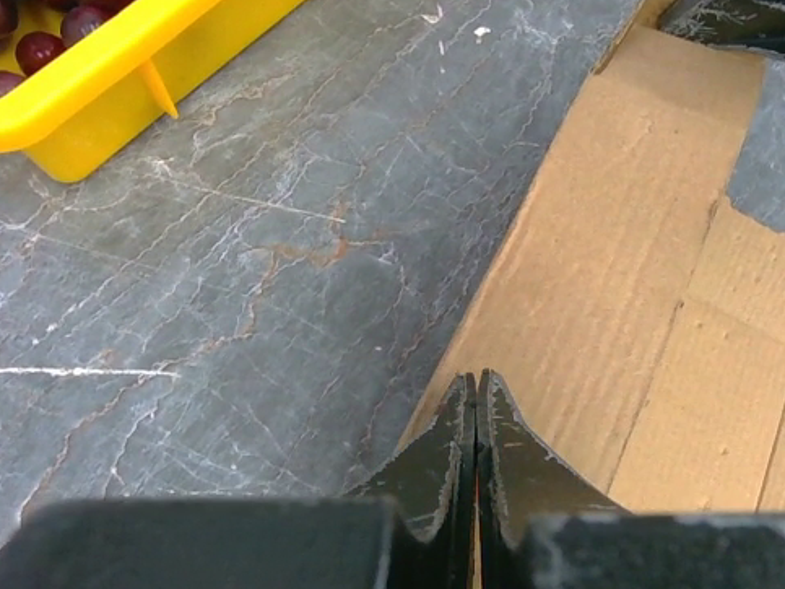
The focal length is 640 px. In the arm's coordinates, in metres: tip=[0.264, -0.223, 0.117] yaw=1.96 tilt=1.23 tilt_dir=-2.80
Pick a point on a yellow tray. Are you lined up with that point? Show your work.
Yellow tray: pixel (91, 100)
Where the gripper would land, going straight down: (442, 454)
Error right in the image ≈ -0.125 m
Error up in the image ≈ 0.106 m
Image right, in the arm's axes = (cos(yaw), sin(yaw)) = (cos(1.96), sin(1.96)) = (-0.379, 0.925)
Image up, in the arm's axes = (-sin(yaw), cos(yaw)) = (-0.925, -0.379)
Move = error right × image right + error up × image up = -0.125 × (-0.379, 0.925) + 0.106 × (-0.925, -0.379) = (-0.051, -0.156) m
Goal = tip + move = (0.264, -0.223) + (-0.051, -0.156) = (0.213, -0.379) m
Distance to move = √((-0.051)² + (-0.156)²) = 0.164 m
Lined up (within 0.02 m)? 0.164 ≥ 0.02, so no
